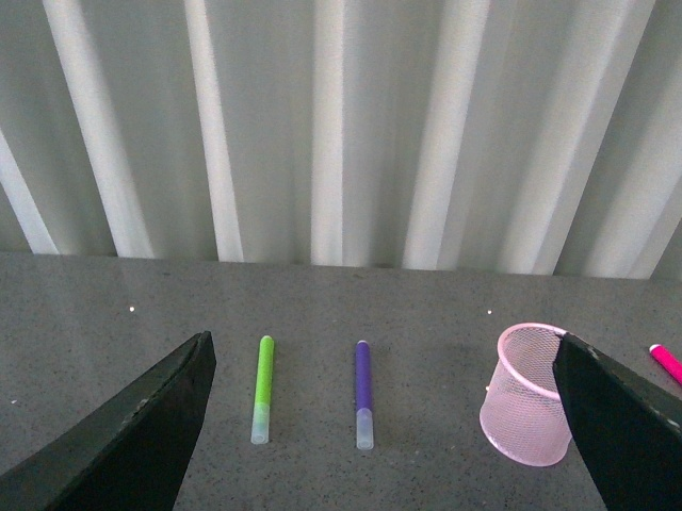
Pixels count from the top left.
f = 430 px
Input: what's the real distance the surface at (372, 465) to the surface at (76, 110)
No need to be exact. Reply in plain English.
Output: The segment joining the surface at (372, 465) and the surface at (76, 110) has a length of 0.54 m.
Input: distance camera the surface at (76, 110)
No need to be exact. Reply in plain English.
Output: The surface at (76, 110) is at a depth of 0.53 m.
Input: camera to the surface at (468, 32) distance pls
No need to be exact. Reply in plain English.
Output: The z-distance from the camera to the surface at (468, 32) is 0.48 m.
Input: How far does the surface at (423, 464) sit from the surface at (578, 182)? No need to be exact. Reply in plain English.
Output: The estimated distance from the surface at (423, 464) to the surface at (578, 182) is 0.45 m.
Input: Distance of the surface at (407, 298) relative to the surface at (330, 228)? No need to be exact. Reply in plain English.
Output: The surface at (330, 228) and the surface at (407, 298) sit about 0.15 m from each other.
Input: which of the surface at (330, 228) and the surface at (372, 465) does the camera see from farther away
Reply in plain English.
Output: Checking the surface at (330, 228) against the surface at (372, 465), the farther from the camera turns out to be the surface at (330, 228).
